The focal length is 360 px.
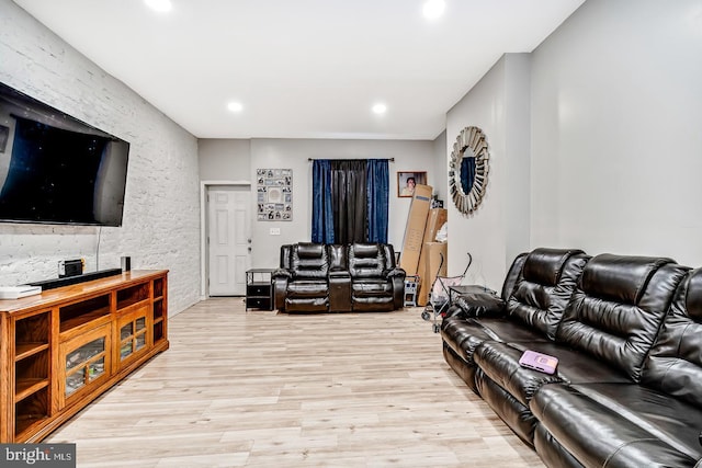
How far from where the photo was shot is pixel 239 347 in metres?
3.64

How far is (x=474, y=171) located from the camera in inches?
157

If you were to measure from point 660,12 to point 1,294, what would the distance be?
399 centimetres

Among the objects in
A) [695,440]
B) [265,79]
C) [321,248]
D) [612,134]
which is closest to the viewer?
[695,440]

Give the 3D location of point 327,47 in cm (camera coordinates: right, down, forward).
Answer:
(-20, -160, 310)

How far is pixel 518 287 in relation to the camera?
286cm

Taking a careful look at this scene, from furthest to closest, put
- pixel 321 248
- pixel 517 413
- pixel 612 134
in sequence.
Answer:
pixel 321 248, pixel 612 134, pixel 517 413

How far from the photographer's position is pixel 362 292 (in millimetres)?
5188

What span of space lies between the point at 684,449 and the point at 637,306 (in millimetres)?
839

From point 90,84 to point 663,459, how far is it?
4496 millimetres

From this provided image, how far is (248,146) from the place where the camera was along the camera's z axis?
630cm

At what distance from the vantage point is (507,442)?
78.0 inches

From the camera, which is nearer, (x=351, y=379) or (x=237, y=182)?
(x=351, y=379)

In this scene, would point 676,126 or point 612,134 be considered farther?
point 612,134

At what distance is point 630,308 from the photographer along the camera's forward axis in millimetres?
1861

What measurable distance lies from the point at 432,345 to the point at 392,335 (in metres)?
0.52

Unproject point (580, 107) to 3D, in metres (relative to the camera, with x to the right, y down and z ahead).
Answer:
(1.69, -0.93, 2.66)

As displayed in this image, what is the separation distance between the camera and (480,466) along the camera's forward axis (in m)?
1.79

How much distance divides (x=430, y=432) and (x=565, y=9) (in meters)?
3.04

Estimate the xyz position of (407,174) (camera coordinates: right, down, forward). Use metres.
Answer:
(1.00, -1.05, 6.40)

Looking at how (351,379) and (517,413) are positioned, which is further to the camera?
(351,379)

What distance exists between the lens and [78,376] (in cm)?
236

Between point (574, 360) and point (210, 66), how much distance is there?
3.75 metres
